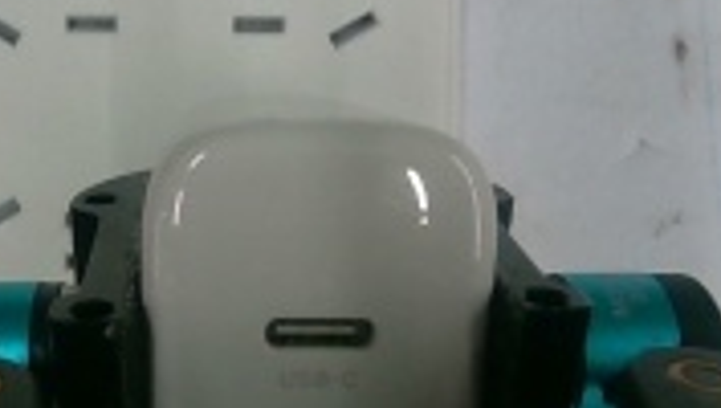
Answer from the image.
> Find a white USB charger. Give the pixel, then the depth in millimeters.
[311, 397], 92 mm
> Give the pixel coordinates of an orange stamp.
I can't find the orange stamp in this picture.
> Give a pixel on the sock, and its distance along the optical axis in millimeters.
I can't see the sock here.
